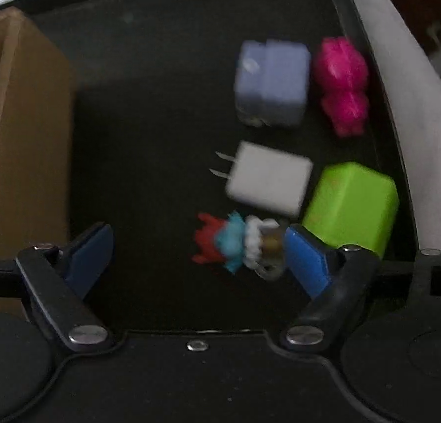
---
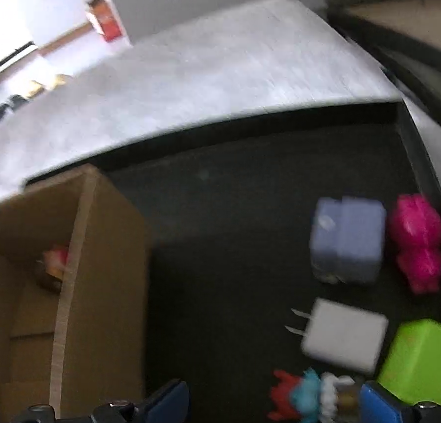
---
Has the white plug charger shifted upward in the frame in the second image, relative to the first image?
no
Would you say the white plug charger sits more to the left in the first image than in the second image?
yes
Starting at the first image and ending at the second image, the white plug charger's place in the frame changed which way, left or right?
right
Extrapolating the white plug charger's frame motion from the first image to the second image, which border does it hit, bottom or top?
bottom
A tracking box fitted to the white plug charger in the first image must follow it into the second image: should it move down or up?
down
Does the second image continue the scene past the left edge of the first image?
yes
